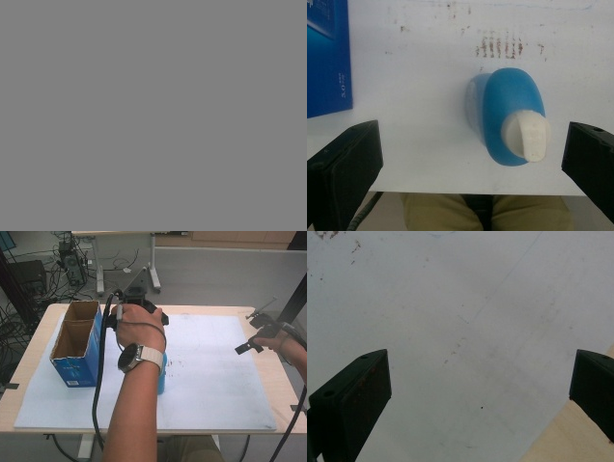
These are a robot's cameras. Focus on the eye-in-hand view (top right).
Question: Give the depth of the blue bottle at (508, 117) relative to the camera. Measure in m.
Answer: Approximately 0.152 metres

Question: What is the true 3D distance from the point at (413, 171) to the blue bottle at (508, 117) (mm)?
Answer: Approximately 235 millimetres

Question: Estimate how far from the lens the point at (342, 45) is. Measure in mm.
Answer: Approximately 278 millimetres

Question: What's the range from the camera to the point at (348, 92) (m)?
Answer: Approximately 0.298 metres

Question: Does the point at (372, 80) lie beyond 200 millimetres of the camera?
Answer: Yes

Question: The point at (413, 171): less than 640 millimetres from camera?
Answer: Yes

